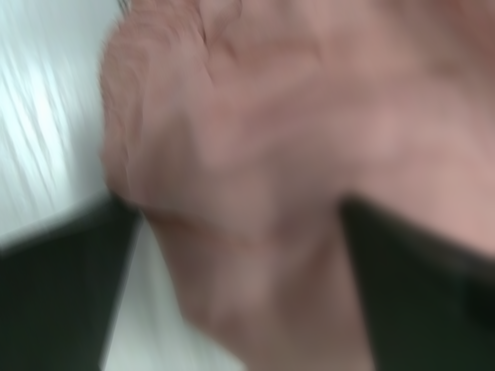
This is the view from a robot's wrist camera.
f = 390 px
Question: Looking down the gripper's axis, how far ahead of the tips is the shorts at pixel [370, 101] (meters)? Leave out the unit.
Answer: 0.025

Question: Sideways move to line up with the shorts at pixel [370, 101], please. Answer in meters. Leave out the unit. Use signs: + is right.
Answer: 0.049

